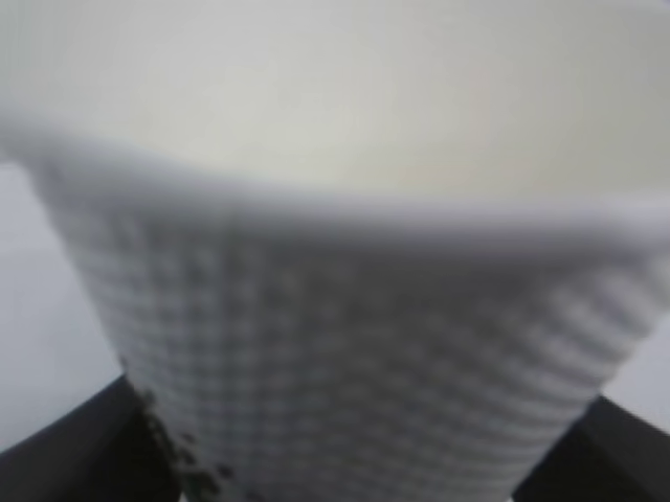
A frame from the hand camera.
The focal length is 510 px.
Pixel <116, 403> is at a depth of 0.084 m.
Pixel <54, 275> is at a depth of 0.184 m.
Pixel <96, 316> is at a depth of 0.161 m.
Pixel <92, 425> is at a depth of 0.077 m.
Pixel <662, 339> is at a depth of 0.181 m.
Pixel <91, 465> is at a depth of 0.069 m.
